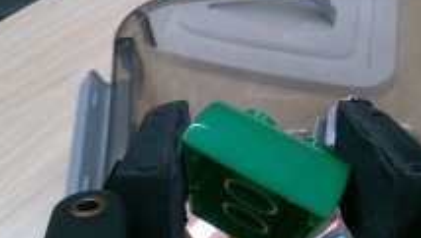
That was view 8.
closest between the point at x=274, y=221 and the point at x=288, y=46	point at x=274, y=221
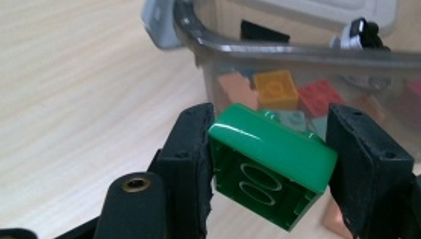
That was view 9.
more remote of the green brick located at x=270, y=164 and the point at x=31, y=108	point at x=31, y=108
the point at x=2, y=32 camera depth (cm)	35.0
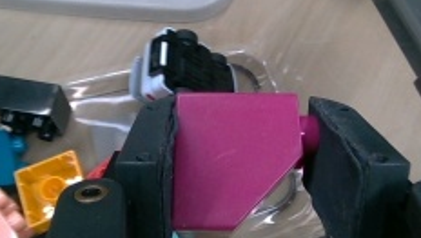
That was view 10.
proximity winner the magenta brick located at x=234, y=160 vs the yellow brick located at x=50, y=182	magenta brick
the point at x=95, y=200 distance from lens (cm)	7.1
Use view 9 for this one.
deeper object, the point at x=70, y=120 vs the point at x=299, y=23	point at x=299, y=23
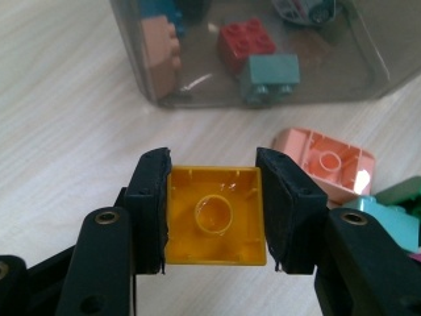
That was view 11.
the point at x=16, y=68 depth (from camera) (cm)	21.1
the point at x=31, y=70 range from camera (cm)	21.2
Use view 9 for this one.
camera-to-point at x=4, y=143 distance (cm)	27.3
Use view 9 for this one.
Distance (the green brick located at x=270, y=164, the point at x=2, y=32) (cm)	36.1
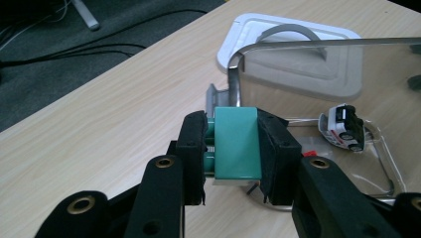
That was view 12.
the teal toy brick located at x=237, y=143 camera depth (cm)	9.7
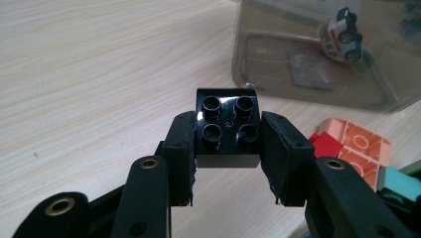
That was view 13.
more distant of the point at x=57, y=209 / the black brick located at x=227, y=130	black brick located at x=227, y=130
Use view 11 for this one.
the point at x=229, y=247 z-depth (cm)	9.2
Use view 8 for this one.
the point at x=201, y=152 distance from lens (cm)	8.9
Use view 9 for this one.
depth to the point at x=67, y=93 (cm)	30.3
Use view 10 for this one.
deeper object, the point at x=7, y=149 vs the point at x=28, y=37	point at x=28, y=37
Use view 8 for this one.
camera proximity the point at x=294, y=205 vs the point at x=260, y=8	point at x=294, y=205
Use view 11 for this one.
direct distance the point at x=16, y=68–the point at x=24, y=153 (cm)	7.8
